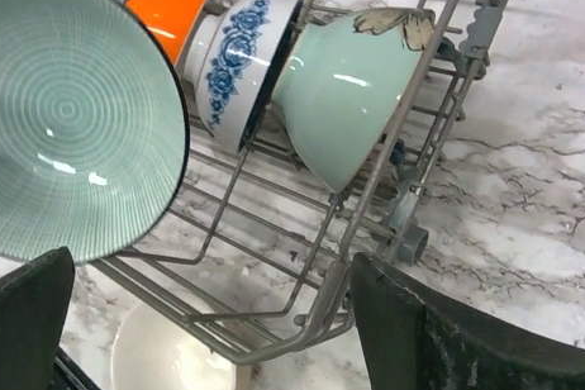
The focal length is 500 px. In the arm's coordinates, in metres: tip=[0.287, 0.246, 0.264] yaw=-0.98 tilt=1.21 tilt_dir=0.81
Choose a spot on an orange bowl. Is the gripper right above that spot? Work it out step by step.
Orange bowl: at (169, 6)
Spot straight below the gripper: (323, 291)
Offset right in the image ≈ -0.110 m
Offset up in the image ≈ 0.212 m
Image right, in the arm's axes = (cos(yaw), sin(yaw)) = (cos(-0.98), sin(-0.98)) = (0.557, -0.830)
Image up, in the arm's axes = (-sin(yaw), cos(yaw)) = (0.830, 0.557)
Move = offset right · image right + offset up · image up = -0.110 · (0.557, -0.830) + 0.212 · (0.830, 0.557) = (0.115, 0.209) m
New position = tip + move = (0.287, 0.246) + (0.115, 0.209) = (0.402, 0.455) m
Length of the move = √(0.115² + 0.209²) = 0.239 m
Lined up (within 0.02 m)? 0.239 ≥ 0.02, so no
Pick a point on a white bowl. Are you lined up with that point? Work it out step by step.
White bowl: at (239, 47)
Spot straight below the gripper: (323, 291)
Offset right in the image ≈ -0.047 m
Offset up in the image ≈ 0.152 m
Image right, in the arm's axes = (cos(yaw), sin(yaw)) = (cos(-0.98), sin(-0.98)) = (0.557, -0.830)
Image up, in the arm's axes = (-sin(yaw), cos(yaw)) = (0.830, 0.557)
Move = offset right · image right + offset up · image up = -0.047 · (0.557, -0.830) + 0.152 · (0.830, 0.557) = (0.100, 0.124) m
New position = tip + move = (0.287, 0.246) + (0.100, 0.124) = (0.387, 0.370) m
Length of the move = √(0.100² + 0.124²) = 0.159 m
Lined up (within 0.02 m)? 0.159 ≥ 0.02, so no
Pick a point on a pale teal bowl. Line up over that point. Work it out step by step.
Pale teal bowl: at (37, 72)
Spot straight below the gripper: (323, 291)
Offset right in the image ≈ -0.069 m
Offset up in the image ≈ 0.079 m
Image right, in the arm's axes = (cos(yaw), sin(yaw)) = (cos(-0.98), sin(-0.98)) = (0.557, -0.830)
Image up, in the arm's axes = (-sin(yaw), cos(yaw)) = (0.830, 0.557)
Move = offset right · image right + offset up · image up = -0.069 · (0.557, -0.830) + 0.079 · (0.830, 0.557) = (0.027, 0.101) m
New position = tip + move = (0.287, 0.246) + (0.027, 0.101) = (0.314, 0.347) m
Length of the move = √(0.027² + 0.101²) = 0.105 m
Lined up before the move (within 0.02 m)? 0.105 ≥ 0.02, so no
